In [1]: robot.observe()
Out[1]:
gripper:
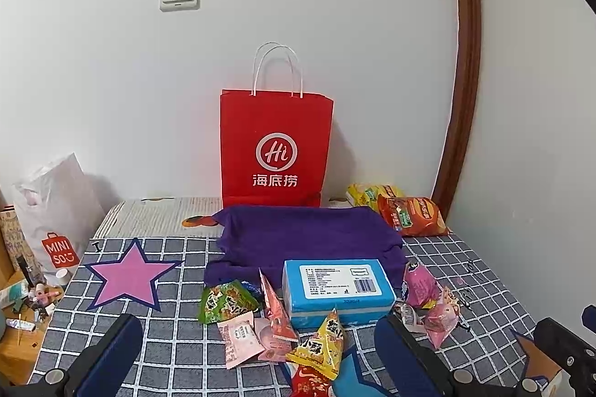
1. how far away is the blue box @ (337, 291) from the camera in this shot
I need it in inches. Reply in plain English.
Relative to the camera, the blue box @ (337, 291) sits at a depth of 14.3 inches.
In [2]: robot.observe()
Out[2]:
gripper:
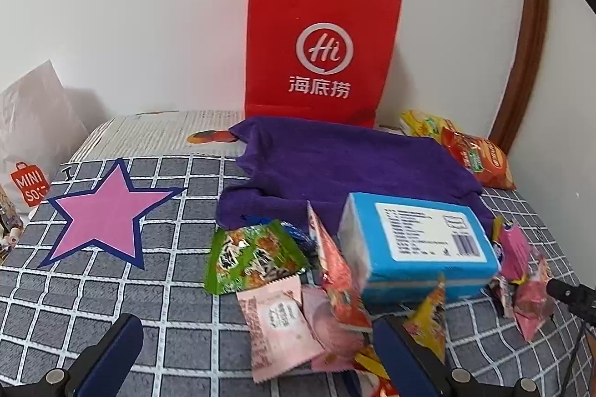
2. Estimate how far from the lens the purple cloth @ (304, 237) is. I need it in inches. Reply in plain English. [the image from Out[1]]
The camera is separated from the purple cloth @ (304, 237) by 22.2 inches.
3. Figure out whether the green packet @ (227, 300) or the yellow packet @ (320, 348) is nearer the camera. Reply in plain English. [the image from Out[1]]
Between the yellow packet @ (320, 348) and the green packet @ (227, 300), the lens is nearest to the yellow packet.
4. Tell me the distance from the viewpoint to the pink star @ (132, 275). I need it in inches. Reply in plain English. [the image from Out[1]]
Measured from the camera, the pink star @ (132, 275) is 17.6 inches away.
